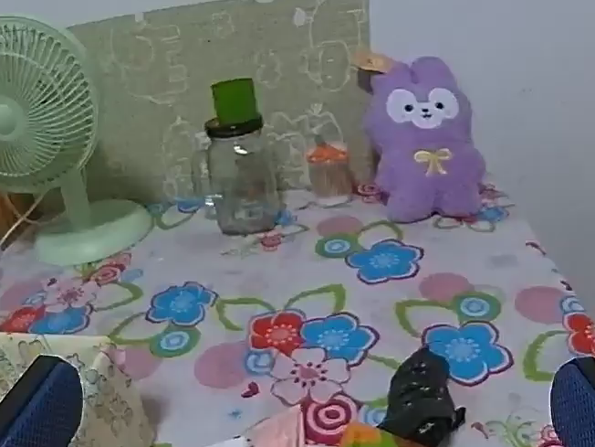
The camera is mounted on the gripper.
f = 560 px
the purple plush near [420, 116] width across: 12.0 cm.
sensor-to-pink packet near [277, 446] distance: 34.3 cm.
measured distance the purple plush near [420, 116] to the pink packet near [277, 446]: 44.7 cm.
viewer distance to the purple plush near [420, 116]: 67.2 cm.
